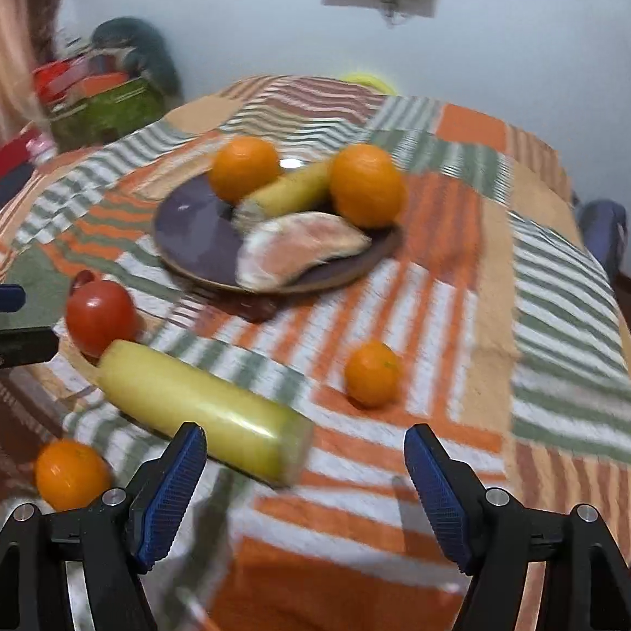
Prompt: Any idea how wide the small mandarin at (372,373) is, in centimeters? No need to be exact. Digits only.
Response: 3

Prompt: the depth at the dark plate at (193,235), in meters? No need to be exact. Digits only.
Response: 0.24

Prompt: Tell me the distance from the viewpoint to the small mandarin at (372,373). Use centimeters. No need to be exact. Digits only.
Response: 17

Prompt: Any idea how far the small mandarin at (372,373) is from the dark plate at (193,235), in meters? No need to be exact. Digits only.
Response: 0.17

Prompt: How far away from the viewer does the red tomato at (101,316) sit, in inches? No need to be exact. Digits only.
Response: 6

